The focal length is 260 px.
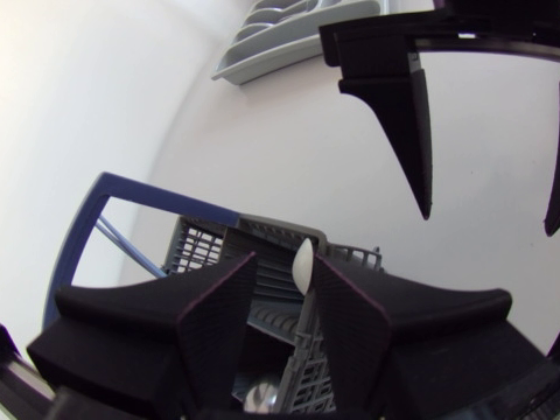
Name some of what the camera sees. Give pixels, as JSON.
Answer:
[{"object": "basket", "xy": [214, 246]}]

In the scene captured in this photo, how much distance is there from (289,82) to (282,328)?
0.37 m

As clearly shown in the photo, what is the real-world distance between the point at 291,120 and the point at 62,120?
1.892 ft

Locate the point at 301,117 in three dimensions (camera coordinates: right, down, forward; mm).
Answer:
(29, -126, 344)

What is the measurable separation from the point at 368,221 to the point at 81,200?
0.65 meters

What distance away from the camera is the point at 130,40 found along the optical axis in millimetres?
560

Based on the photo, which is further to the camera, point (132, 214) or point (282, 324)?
point (132, 214)

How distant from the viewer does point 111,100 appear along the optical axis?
55.9 cm

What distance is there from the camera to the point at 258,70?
0.44 m

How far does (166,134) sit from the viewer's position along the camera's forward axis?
0.69m

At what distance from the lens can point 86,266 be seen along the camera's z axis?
0.54 m

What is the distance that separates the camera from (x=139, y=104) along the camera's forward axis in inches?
24.45

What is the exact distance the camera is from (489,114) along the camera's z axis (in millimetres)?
179

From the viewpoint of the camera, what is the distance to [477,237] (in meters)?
0.17

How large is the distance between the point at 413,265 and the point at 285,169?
0.20 m

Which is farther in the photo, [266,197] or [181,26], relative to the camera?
[181,26]

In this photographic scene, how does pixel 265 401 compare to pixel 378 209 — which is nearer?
pixel 265 401

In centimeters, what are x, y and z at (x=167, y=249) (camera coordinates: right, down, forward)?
(-21.1, 7.6, 46.4)
